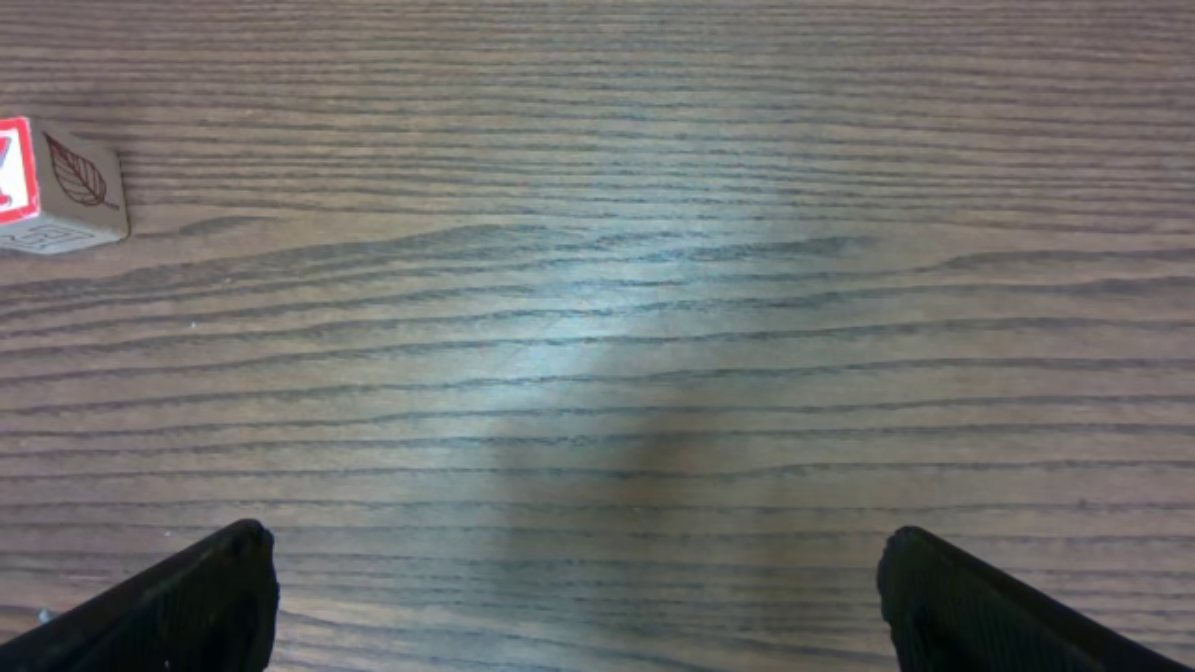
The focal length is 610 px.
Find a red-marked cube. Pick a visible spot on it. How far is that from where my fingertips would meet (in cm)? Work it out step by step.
Where the fingertips would meet: at (590, 555), depth ~ 9.5 cm
Red-marked cube: at (55, 183), depth ~ 17.3 cm
Ahead = object depth - fingertip depth = 17.3 - 9.5 = 7.8 cm
Right of the fingertips ~ -15.5 cm
Down from the fingertips ~ -7.8 cm
Total distance = sqrt(ahead**2 + right**2 + down**2) = sqrt(7.8**2 + (-15.5)**2 + (-7.8)**2) = 19.0 cm
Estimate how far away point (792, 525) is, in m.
0.177
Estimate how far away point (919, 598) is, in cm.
8.4
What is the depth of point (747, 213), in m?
0.182
